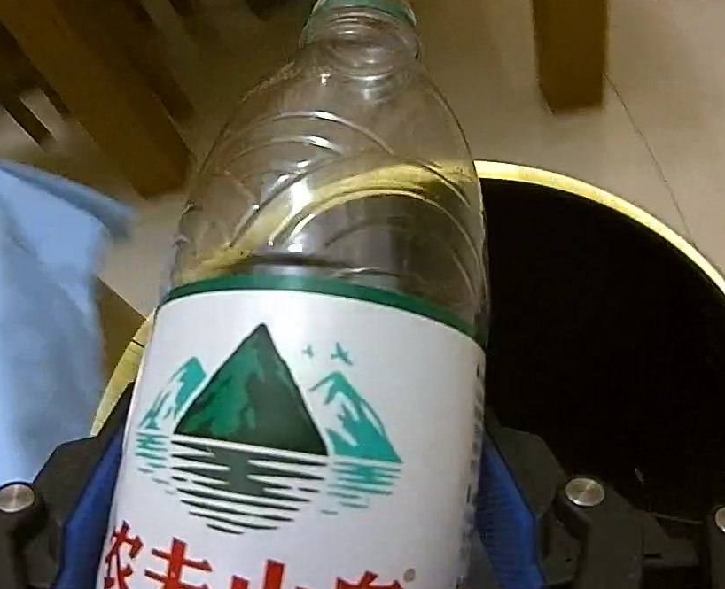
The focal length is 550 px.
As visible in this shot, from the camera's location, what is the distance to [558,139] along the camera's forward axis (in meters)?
0.773

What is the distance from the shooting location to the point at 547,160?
76.0cm

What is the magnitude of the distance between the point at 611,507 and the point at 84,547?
0.265ft

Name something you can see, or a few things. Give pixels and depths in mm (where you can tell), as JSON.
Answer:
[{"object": "trash bin", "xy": [688, 368], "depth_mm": 188}, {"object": "water bottle", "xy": [298, 474]}]

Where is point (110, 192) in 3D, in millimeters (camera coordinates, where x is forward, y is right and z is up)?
(968, -488, 195)

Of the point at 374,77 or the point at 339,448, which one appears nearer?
the point at 339,448

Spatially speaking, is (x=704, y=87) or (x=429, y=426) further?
(x=704, y=87)

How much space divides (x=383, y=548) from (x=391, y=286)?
3.9 centimetres

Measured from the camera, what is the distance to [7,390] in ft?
0.590

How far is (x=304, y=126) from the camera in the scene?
96 millimetres

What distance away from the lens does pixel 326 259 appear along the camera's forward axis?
0.082 meters

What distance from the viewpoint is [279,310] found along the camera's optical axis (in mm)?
78

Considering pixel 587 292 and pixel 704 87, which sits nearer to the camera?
pixel 587 292

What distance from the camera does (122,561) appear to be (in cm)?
6.9

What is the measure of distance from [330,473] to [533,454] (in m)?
0.040

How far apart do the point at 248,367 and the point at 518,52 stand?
0.976m

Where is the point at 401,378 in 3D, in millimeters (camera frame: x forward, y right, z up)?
(78, 6, -12)

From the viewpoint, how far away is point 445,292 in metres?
0.089
